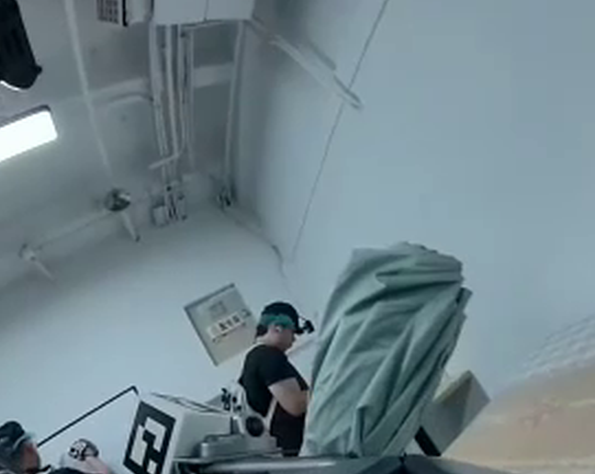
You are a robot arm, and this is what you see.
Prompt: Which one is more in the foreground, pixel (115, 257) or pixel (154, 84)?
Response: pixel (154, 84)

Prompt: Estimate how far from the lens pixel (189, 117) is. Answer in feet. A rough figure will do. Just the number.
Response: 8

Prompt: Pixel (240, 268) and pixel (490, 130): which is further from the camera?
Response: pixel (240, 268)

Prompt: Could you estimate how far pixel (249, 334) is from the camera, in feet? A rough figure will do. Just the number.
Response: 9

